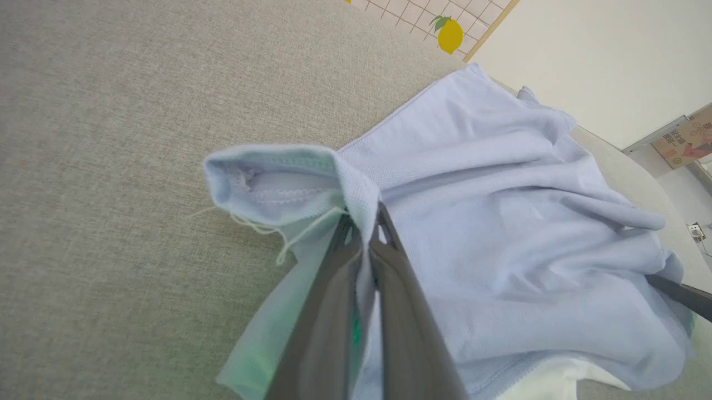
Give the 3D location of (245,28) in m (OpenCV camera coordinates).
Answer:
(-0.087, -0.127, 0.210)

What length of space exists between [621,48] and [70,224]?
1481 mm

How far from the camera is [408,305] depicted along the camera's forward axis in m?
0.063

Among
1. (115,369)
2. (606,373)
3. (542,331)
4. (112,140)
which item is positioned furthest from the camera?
(606,373)

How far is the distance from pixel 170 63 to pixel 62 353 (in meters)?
0.161

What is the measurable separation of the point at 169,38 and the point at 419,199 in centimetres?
19.9

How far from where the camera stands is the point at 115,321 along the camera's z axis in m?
0.106

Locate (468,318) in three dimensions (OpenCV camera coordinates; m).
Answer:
(0.063, 0.072, 0.149)

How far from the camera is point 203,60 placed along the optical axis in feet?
0.586

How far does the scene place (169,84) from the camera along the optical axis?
0.526ft

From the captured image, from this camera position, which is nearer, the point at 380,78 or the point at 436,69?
the point at 380,78

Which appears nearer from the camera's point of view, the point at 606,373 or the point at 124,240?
the point at 124,240

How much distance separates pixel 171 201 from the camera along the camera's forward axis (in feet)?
0.434

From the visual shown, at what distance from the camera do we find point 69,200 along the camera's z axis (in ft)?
0.382

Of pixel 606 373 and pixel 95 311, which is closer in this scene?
pixel 95 311

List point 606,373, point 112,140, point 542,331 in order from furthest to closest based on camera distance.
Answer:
point 606,373 → point 542,331 → point 112,140

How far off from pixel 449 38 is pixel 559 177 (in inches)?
28.36

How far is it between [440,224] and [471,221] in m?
0.029

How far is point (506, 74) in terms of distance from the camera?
108.3 cm

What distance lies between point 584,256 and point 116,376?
0.307 metres

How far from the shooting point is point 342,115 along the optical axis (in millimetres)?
204

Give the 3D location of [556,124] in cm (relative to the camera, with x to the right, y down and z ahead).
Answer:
(22.2, -7.2, 29.4)

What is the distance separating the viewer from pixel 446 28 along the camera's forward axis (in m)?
0.787
